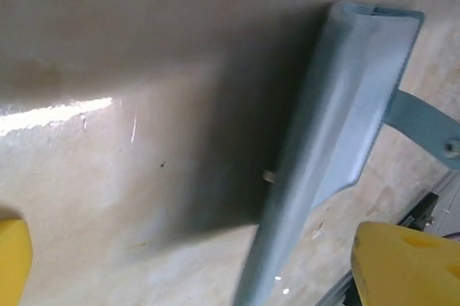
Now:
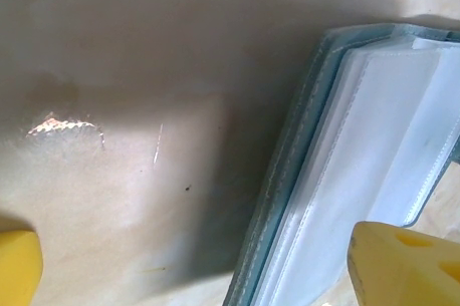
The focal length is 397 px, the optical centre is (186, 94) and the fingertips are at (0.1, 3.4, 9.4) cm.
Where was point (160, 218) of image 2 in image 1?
[139, 195]
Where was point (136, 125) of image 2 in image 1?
[114, 107]
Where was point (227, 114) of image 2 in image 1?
[196, 93]
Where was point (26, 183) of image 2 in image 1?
[14, 170]
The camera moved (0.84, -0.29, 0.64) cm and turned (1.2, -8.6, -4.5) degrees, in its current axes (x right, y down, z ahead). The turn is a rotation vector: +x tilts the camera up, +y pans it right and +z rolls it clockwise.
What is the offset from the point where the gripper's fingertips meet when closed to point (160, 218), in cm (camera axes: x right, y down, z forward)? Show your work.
In image 1: (139, 195)
Lens distortion: small
With the camera's turn undone = (139, 195) rotated by (-1.2, 8.6, 4.5) degrees = (191, 201)
Disparity in x = 191 - 160 = 31 px
Pixels from centre = 191 - 186 = 5 px
Depth = (focal length * move right - pixels from centre * move ahead) / disparity = (397 * 0.84 - 5 * 0.64) / 31 = (333.48 - 3.2) / 31 = 330.28 / 31 = 10.7 cm
Right of the camera = (x - centre x) * depth / focal length = (160 - 186) * 10.7 / 397 = -0.7 cm
Down from the camera = (y - centre y) * depth / focal length = (218 - 94) * 10.7 / 397 = 3.3 cm
From the fingertips = (right, down, depth) - fingertips = (-0.7, 3.3, 10.7) - (0.1, 3.4, 9.4) = (-0.8, -0.1, 1.3) cm
Is that point where the fingertips would close? maybe
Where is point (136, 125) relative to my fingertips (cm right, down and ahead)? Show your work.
In image 1: (114, 107)
Lens distortion: small
With the camera's turn undone = (114, 107) rotated by (-1.2, 8.6, 4.5) degrees = (173, 112)
Disparity in x = 173 - 136 = 37 px
Pixels from centre = 173 - 186 = -13 px
Depth = (focal length * move right - pixels from centre * move ahead) / disparity = (397 * 0.84 - (-13) * 0.64) / 37 = (333.48 - (-8.32)) / 37 = 341.8 / 37 = 9.2 cm
Right of the camera = (x - centre x) * depth / focal length = (136 - 186) * 9.2 / 397 = -1.2 cm
Down from the camera = (y - centre y) * depth / focal length = (125 - 94) * 9.2 / 397 = 0.7 cm
From the fingertips = (right, down, depth) - fingertips = (-1.2, 0.7, 9.2) - (0.1, 3.4, 9.4) = (-1.3, -2.7, -0.2) cm
Is that point where the fingertips would close? no
